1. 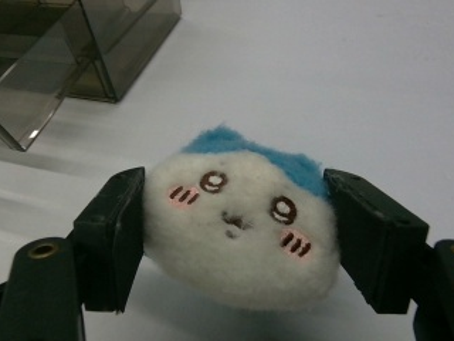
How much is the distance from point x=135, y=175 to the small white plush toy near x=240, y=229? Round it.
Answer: 0.04 meters
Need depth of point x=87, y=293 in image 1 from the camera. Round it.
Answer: 0.07 meters
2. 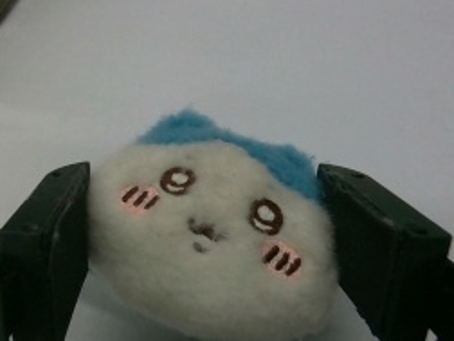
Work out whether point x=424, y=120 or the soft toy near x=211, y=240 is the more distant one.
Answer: Point x=424, y=120
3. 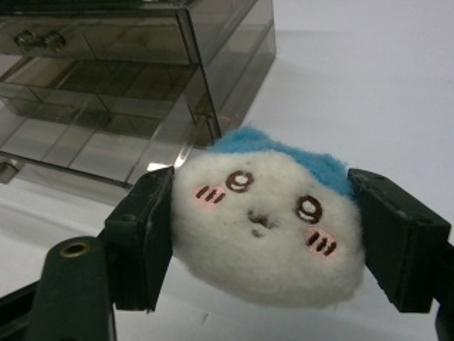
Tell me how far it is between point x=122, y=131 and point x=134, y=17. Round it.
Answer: 0.11 meters
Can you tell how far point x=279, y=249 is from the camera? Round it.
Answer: 0.07 meters
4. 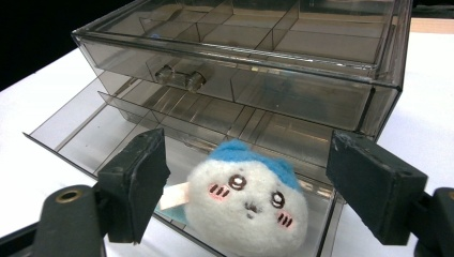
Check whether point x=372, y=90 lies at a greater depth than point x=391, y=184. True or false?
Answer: True
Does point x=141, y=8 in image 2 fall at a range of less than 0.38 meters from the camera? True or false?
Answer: True
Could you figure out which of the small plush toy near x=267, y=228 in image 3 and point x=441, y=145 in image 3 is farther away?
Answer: Point x=441, y=145 in image 3
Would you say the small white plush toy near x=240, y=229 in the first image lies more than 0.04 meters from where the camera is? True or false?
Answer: True
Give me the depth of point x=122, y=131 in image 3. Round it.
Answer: 0.26 meters
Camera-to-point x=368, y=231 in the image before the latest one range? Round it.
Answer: 0.08 meters
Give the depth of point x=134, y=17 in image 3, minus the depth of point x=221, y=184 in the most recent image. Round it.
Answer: 0.06 meters
